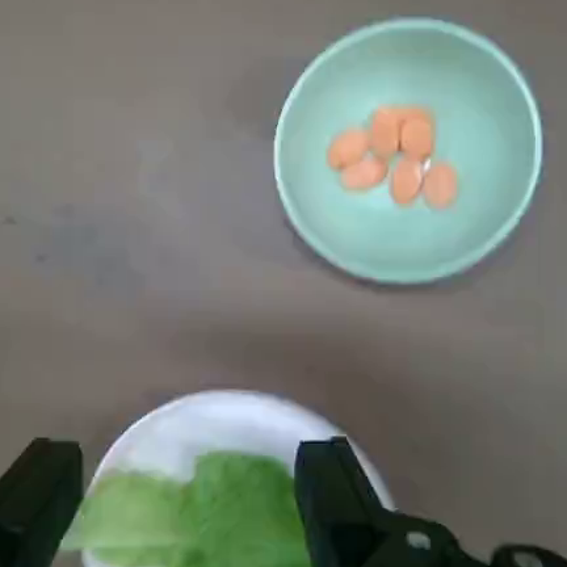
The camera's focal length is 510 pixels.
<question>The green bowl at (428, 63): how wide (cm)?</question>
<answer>I'd put it at 12.8 cm.</answer>
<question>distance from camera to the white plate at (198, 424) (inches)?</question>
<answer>I'd say 11.9 in.</answer>
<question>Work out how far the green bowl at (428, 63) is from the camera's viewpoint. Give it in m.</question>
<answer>Approximately 0.264 m.</answer>
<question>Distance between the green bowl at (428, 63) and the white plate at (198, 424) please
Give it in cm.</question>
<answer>Approximately 23.6 cm.</answer>
